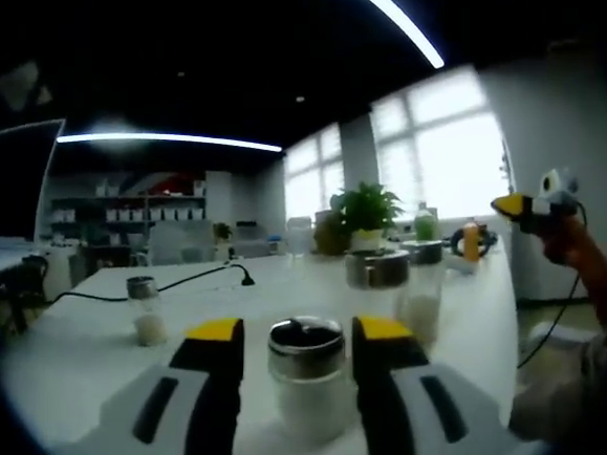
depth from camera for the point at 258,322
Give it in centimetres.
~32.4 centimetres
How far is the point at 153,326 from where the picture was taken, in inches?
~8.4 inches
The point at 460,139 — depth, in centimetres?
~181.0 centimetres
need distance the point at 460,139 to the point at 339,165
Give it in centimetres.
~199.3 centimetres
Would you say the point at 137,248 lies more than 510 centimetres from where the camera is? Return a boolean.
false
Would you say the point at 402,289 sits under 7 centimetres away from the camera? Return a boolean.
false
